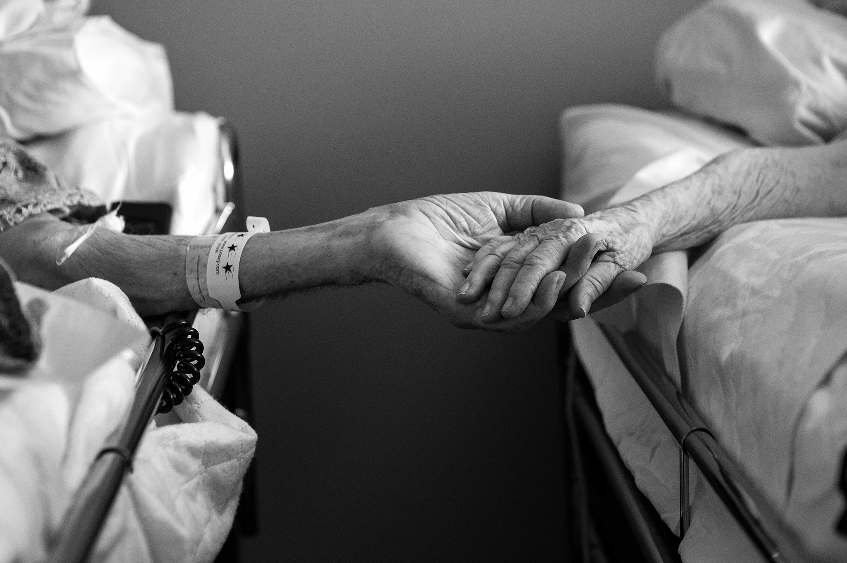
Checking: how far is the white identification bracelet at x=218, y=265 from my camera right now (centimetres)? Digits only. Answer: 90.1
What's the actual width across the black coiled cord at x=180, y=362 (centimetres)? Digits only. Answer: 2.8
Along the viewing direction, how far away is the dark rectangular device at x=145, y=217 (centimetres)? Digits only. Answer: 105.7
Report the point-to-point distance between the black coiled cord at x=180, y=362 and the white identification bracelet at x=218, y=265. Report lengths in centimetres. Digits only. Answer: 10.0
